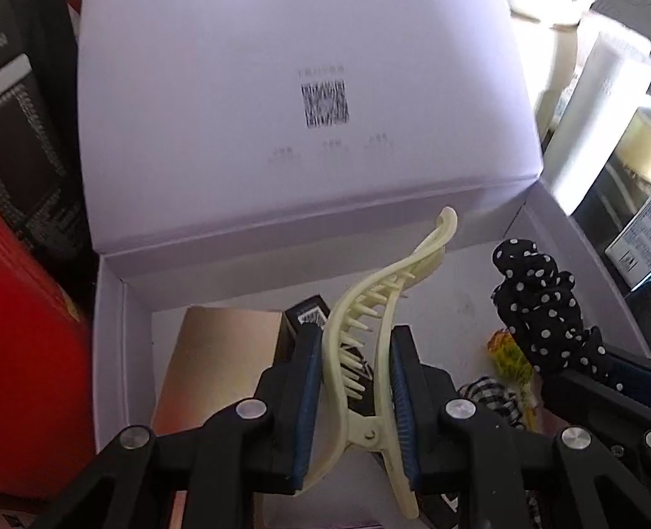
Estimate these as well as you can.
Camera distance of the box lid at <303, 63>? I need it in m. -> Roughly 0.149m
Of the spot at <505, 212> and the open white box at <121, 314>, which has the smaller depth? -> The open white box at <121, 314>
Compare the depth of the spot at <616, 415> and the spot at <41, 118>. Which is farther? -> The spot at <41, 118>
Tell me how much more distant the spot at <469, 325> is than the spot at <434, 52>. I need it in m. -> Roughly 0.036m
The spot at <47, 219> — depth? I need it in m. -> Roughly 0.155m
